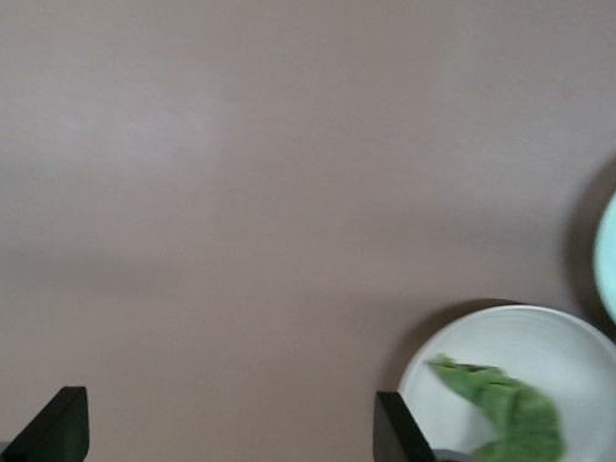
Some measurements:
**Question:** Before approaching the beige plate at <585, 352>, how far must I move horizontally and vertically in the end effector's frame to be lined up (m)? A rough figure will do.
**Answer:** 0.29 to the right / 0.06 down

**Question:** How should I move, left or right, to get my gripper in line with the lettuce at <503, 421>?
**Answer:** right

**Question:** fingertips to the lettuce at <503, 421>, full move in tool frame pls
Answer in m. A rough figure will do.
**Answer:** 0.22 to the right / 0.12 down / 0.24 forward

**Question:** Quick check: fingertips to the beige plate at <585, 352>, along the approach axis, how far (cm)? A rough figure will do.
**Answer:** 24

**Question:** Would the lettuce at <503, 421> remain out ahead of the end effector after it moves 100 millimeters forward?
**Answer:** yes

